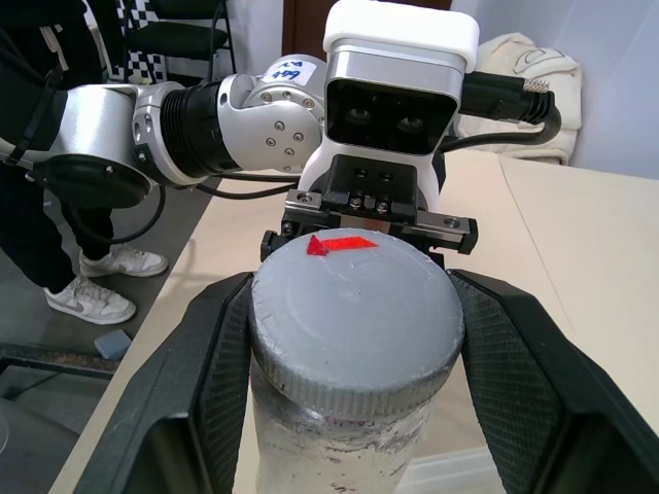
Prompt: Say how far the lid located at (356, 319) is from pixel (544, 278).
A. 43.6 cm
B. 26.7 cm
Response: A. 43.6 cm

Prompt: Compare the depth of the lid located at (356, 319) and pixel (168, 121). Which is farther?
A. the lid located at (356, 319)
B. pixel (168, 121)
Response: B. pixel (168, 121)

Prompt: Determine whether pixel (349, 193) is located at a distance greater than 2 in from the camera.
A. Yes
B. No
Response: A. Yes

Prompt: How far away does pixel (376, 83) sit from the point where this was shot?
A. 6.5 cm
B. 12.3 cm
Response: B. 12.3 cm

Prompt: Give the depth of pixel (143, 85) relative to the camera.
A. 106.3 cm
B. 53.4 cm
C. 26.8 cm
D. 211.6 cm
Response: C. 26.8 cm

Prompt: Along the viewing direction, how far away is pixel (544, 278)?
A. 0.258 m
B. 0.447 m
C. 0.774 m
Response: B. 0.447 m

